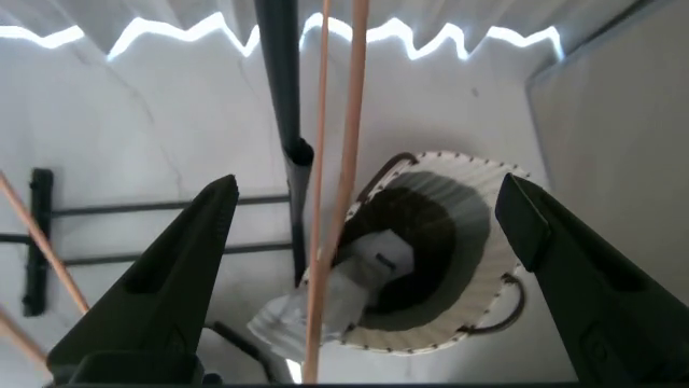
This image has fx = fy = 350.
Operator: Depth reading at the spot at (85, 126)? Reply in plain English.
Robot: By my estimate, the spot at (85, 126) is 105.2 cm from the camera.
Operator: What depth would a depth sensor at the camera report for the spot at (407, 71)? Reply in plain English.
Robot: The estimated depth of the spot at (407, 71) from the camera is 122.8 cm.
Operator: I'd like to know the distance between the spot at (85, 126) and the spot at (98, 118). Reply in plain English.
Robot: As the crow flies, the spot at (85, 126) to the spot at (98, 118) is 4.5 cm.
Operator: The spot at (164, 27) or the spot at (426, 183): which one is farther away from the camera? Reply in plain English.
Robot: For the spot at (164, 27) versus the spot at (426, 183), the deeper object is the spot at (164, 27).
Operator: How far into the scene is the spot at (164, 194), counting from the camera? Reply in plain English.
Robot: The range from the camera to the spot at (164, 194) is 105.0 cm.
